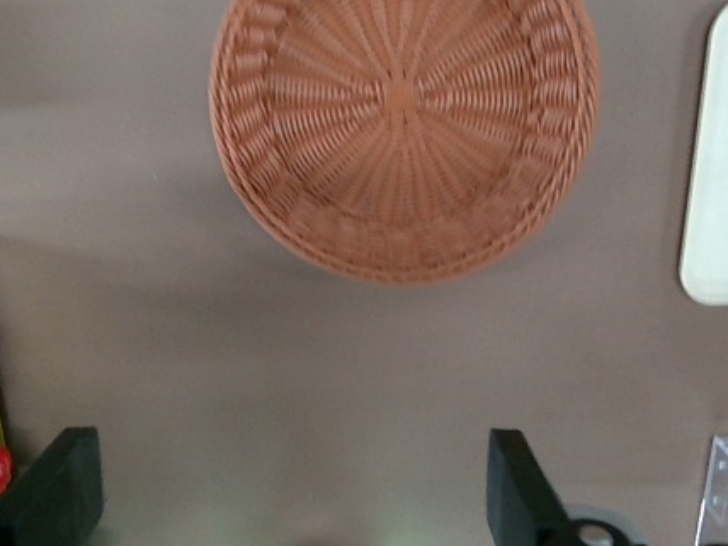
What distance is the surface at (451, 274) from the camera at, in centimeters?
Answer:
54.4 cm
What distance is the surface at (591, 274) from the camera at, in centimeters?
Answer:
60.4 cm
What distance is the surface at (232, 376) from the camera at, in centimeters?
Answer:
63.7 cm
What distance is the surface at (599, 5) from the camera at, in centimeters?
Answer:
52.0 cm
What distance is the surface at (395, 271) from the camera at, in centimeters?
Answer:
54.7 cm
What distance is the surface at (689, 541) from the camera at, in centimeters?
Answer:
71.4 cm
